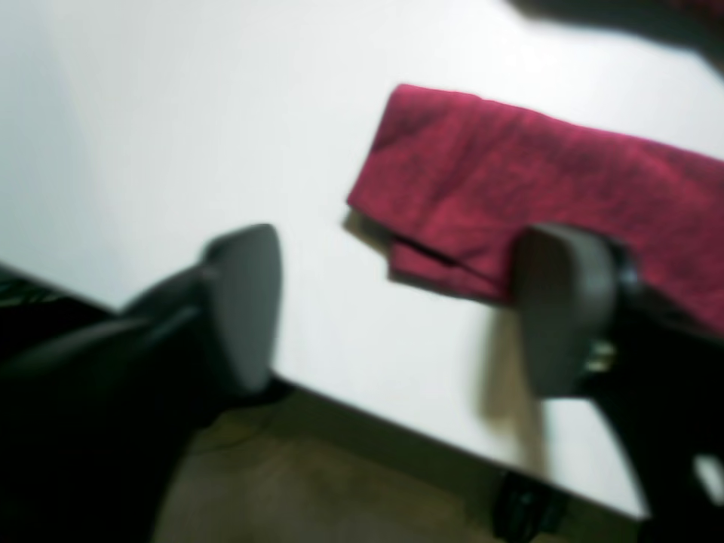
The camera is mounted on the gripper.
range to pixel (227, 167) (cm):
13.4
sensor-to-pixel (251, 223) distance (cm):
13.5
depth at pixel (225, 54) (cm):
12.9
